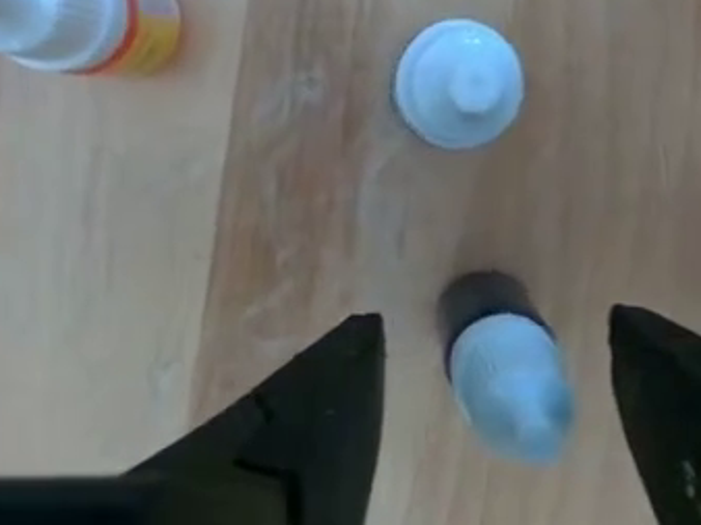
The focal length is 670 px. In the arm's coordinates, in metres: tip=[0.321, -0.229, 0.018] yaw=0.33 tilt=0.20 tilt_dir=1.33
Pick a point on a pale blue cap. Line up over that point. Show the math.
Pale blue cap: pixel (500, 370)
Going straight down, the gripper lands at: (492, 325)
Gap right in the picture ≈ -0.003 m
Gap up in the picture ≈ 0.002 m
Picture right, in the arm's axes = (cos(yaw), sin(yaw)) = (cos(0.33), sin(0.33)) = (0.946, 0.324)
Picture up, in the arm's axes = (-sin(yaw), cos(yaw)) = (-0.324, 0.946)
Move = gap right * picture right + gap up * picture up = -0.003 * (0.946, 0.324) + 0.002 * (-0.324, 0.946) = (-0.003, 0.001) m
New position = tip + move = (0.321, -0.229) + (-0.003, 0.001) = (0.318, -0.228) m
Distance to move = sqrt((-0.003)^2 + 0.001^2) = 0.003 m
Already lined up (within 0.02 m)? 0.003 < 0.02, so yes
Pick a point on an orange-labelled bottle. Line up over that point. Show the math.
Orange-labelled bottle: pixel (52, 5)
Going straight down, the gripper lands at: (492, 325)
Gap right in the picture ≈ -0.057 m
Gap up in the picture ≈ 0.048 m
Picture right, in the arm's axes = (cos(yaw), sin(yaw)) = (cos(0.33), sin(0.33)) = (0.946, 0.324)
Picture up, in the arm's axes = (-sin(yaw), cos(yaw)) = (-0.324, 0.946)
Move = gap right * picture right + gap up * picture up = -0.057 * (0.946, 0.324) + 0.048 * (-0.324, 0.946) = (-0.069, 0.027) m
New position = tip + move = (0.321, -0.229) + (-0.069, 0.027) = (0.252, -0.202) m
Distance to move = sqrt((-0.069)^2 + 0.027^2) = 0.074 m
Already lined up (within 0.02 m)? 0.074 >= 0.02, so no
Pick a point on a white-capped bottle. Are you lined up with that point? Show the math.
White-capped bottle: pixel (459, 81)
Going straight down, the gripper lands at: (492, 325)
Gap right in the picture ≈ -0.009 m
Gap up in the picture ≈ 0.039 m
Picture right, in the arm's axes = (cos(yaw), sin(yaw)) = (cos(0.33), sin(0.33)) = (0.946, 0.324)
Picture up, in the arm's axes = (-sin(yaw), cos(yaw)) = (-0.324, 0.946)
Move = gap right * picture right + gap up * picture up = -0.009 * (0.946, 0.324) + 0.039 * (-0.324, 0.946) = (-0.021, 0.034) m
New position = tip + move = (0.321, -0.229) + (-0.021, 0.034) = (0.300, -0.195) m
Distance to move = sqrt((-0.021)^2 + 0.034^2) = 0.040 m
Lined up (within 0.02 m)? 0.040 >= 0.02, so no
